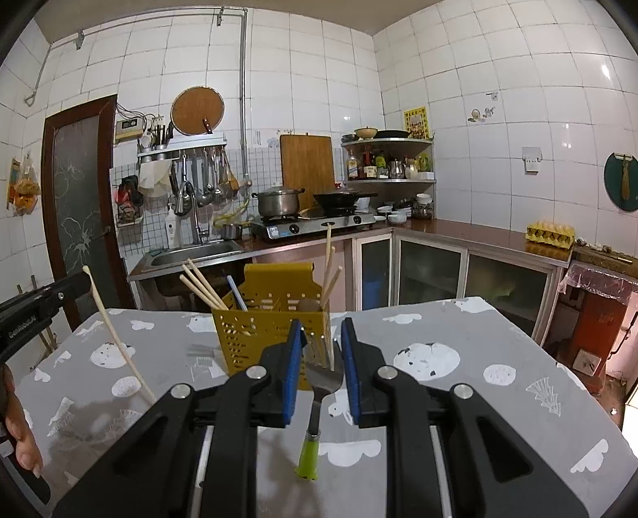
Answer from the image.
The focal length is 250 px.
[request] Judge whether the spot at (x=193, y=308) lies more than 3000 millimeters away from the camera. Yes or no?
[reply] No.
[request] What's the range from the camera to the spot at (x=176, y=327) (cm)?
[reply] 48.5
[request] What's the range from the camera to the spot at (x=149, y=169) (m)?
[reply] 1.139
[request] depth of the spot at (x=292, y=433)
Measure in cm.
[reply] 24.7
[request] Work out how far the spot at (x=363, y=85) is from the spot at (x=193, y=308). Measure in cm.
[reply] 233.6
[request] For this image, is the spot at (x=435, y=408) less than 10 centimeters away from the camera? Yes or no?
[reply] Yes.
